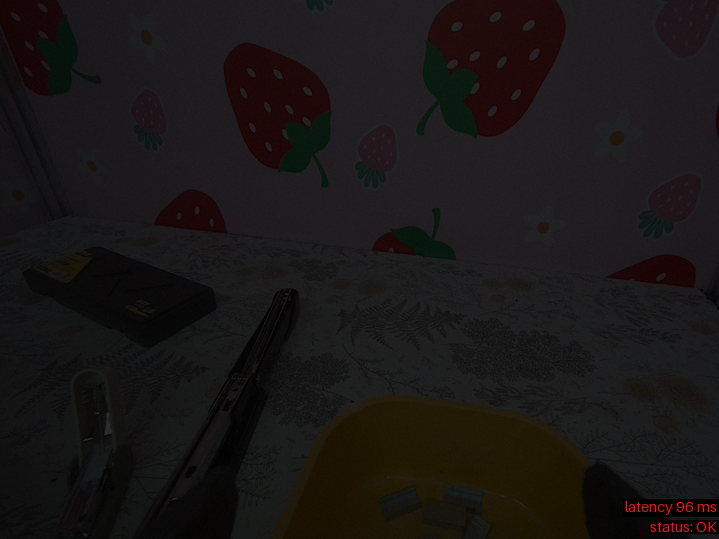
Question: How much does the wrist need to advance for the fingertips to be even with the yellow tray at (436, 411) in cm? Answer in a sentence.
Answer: The approach depth from the fingertips to the yellow tray at (436, 411) is about 11.6 cm.

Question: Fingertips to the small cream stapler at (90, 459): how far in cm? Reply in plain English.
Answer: Straight-line range from the fingertips to the small cream stapler at (90, 459): 27.4 cm.

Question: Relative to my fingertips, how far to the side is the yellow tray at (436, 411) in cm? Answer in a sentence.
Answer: The left/right gap between the gripper fingers and the yellow tray at (436, 411) measures 2.0 cm to the right.

